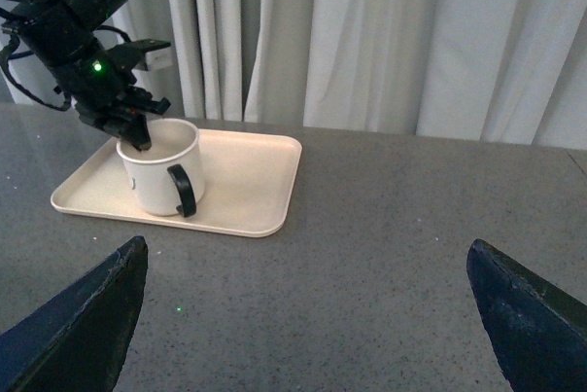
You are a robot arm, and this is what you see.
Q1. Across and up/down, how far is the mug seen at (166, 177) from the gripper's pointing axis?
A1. left by 13.2 cm, then down by 16.3 cm

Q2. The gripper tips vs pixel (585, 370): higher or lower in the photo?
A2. higher

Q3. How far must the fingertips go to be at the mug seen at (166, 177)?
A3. 36.0 cm

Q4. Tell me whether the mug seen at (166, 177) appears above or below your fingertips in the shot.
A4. above

